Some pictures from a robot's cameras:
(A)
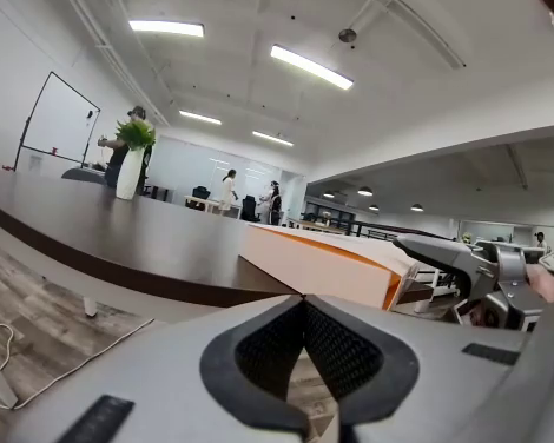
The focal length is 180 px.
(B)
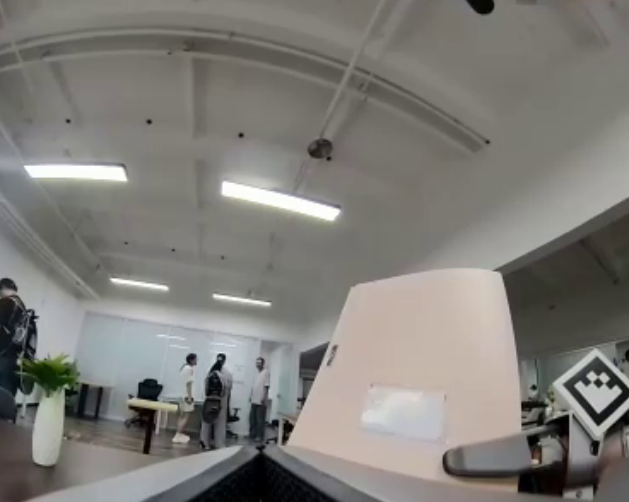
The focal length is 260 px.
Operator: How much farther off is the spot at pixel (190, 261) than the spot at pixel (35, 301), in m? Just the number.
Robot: 2.34
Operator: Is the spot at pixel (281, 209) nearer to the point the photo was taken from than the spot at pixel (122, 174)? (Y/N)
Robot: N.
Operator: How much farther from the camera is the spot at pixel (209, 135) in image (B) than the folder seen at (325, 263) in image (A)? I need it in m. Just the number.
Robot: 2.67
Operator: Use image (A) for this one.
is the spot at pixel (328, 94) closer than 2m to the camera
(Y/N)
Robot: N.
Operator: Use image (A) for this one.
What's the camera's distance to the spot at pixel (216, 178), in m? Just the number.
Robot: 5.40
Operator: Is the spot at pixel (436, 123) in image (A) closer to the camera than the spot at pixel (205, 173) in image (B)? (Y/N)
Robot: Y.
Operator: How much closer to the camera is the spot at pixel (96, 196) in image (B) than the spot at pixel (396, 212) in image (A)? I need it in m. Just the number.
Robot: 2.58
